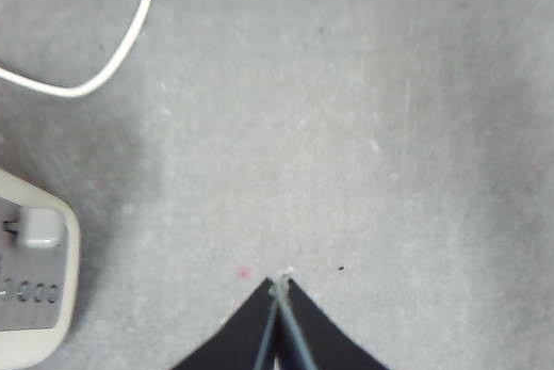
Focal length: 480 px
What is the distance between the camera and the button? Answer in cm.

31.5 centimetres.

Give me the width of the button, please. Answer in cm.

2.6 centimetres.

